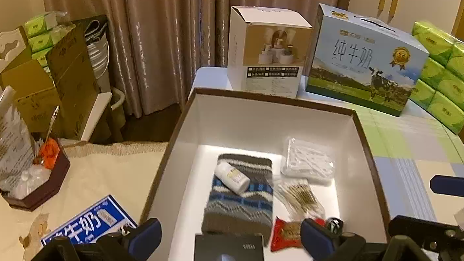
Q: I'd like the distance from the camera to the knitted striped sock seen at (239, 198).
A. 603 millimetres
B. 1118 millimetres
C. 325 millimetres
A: C. 325 millimetres
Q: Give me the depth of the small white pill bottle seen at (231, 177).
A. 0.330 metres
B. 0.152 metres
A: A. 0.330 metres
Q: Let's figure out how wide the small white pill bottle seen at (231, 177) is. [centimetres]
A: 2.9 centimetres.
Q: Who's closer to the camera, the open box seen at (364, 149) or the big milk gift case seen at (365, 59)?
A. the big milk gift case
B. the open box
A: B. the open box
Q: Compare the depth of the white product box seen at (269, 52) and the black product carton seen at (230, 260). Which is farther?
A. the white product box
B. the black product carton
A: A. the white product box
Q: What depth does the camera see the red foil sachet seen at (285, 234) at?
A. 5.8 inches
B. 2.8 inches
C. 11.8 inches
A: C. 11.8 inches
